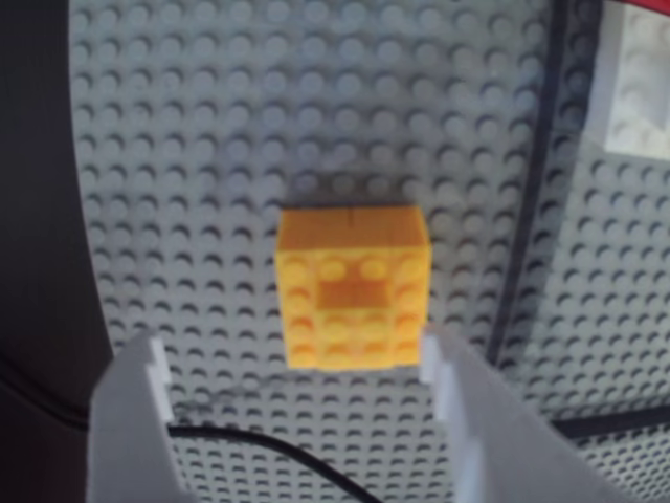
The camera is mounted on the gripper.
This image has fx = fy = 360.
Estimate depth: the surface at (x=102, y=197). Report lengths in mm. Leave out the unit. 150
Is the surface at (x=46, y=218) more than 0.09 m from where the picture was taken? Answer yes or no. Yes
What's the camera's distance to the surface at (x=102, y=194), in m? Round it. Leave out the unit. 0.15
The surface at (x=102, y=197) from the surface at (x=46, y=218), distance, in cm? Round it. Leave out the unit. 3
